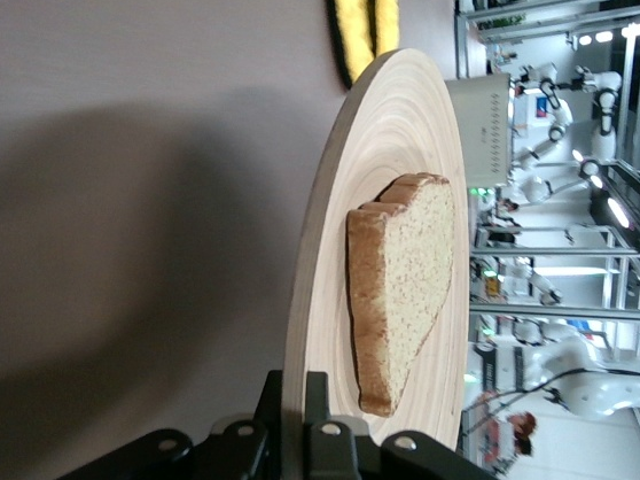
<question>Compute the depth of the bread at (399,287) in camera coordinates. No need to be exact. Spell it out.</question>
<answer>two hundred twenty-six millimetres</answer>
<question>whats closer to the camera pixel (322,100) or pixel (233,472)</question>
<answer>pixel (233,472)</answer>
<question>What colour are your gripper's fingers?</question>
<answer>Black</answer>
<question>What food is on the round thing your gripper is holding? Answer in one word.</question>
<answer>Bread</answer>
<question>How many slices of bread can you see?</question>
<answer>There is one slice of bread.</answer>
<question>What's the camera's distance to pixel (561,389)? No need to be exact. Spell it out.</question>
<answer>one thousand nine millimetres</answer>
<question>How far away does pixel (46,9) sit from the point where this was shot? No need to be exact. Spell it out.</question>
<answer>one hundred sixty-seven millimetres</answer>
